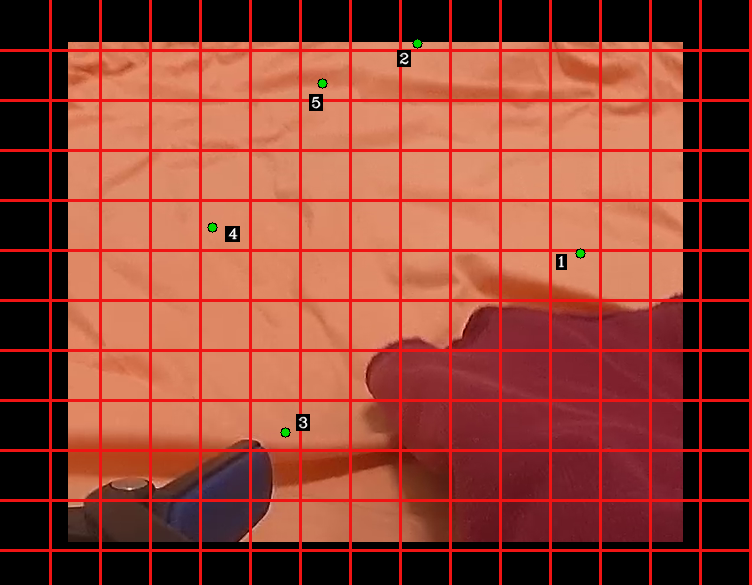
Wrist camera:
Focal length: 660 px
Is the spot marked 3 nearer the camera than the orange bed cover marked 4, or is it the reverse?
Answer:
The spot marked 3, I think.
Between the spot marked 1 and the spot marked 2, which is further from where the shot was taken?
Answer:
The spot marked 2.
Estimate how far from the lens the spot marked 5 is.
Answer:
877 mm, roughly.
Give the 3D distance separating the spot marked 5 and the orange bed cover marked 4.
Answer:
About 448 mm, straight-line.
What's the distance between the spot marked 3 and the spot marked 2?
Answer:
It's about 745 mm.
